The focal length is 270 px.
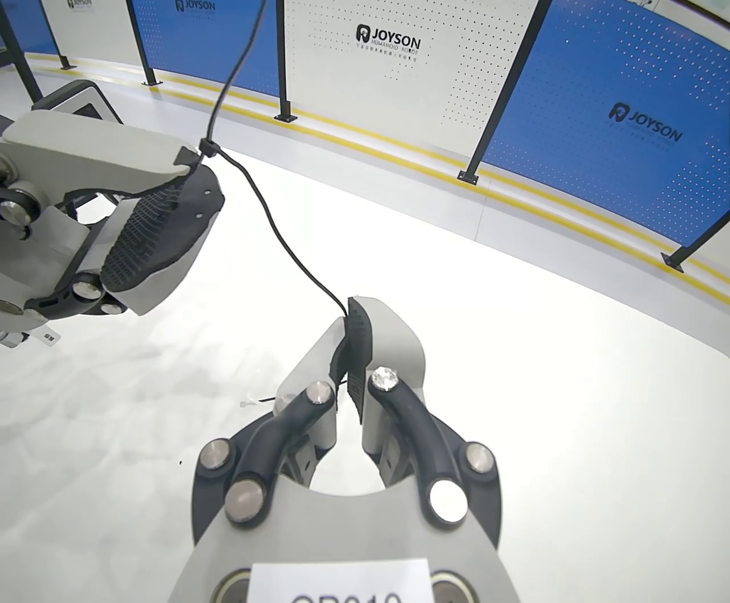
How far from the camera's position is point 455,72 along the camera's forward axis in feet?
4.702

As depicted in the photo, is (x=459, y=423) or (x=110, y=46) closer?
(x=459, y=423)

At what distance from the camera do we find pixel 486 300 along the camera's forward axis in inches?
14.21

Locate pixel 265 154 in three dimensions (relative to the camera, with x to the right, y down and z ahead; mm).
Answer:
(-563, -874, 1655)

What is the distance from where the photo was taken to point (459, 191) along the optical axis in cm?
173.7

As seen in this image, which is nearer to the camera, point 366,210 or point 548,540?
point 548,540

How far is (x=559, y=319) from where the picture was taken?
1.169 ft

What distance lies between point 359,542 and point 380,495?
0.010 meters

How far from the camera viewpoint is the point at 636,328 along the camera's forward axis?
365 mm

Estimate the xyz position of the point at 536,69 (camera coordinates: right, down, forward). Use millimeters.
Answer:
(951, -1200, 1319)

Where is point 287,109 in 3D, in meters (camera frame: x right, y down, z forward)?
(-0.475, -1.284, 1.828)

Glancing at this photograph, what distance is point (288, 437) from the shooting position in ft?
0.232

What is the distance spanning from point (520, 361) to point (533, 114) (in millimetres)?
1809

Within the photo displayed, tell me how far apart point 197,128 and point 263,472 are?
2306 millimetres

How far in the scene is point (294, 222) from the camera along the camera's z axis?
1.329ft

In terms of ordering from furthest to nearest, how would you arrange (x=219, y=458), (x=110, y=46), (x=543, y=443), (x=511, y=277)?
1. (x=110, y=46)
2. (x=511, y=277)
3. (x=543, y=443)
4. (x=219, y=458)

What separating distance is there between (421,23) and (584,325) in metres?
1.759

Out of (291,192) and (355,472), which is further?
(291,192)

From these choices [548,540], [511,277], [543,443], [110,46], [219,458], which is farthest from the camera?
[110,46]

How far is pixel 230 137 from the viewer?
1.717m

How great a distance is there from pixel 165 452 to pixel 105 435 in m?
0.054

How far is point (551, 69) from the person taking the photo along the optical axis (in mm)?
1297

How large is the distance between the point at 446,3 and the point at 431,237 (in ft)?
5.367
